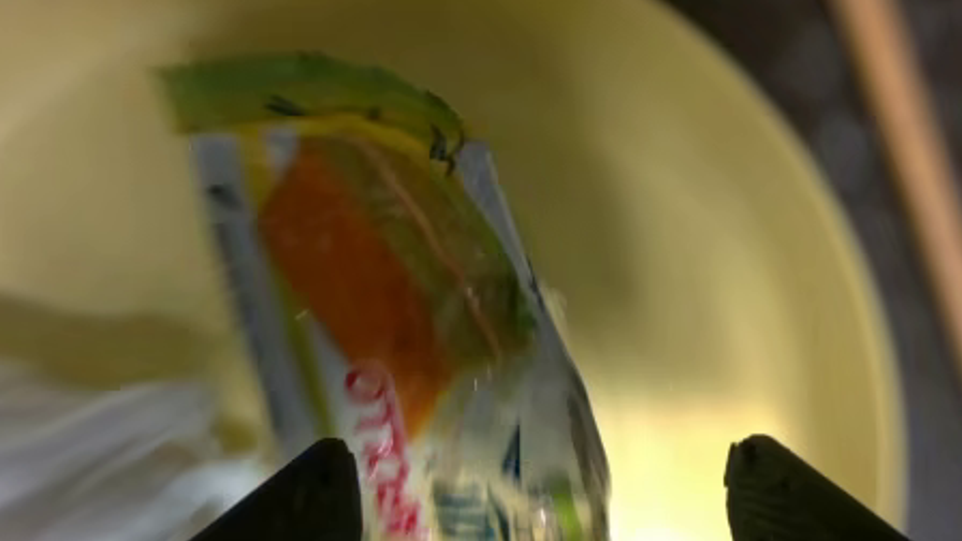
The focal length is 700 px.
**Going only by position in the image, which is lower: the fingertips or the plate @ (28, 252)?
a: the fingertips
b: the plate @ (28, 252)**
a

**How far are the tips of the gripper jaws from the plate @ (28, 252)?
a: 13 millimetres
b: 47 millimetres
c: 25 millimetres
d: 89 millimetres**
d

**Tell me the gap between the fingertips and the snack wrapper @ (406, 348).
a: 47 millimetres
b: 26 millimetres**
b

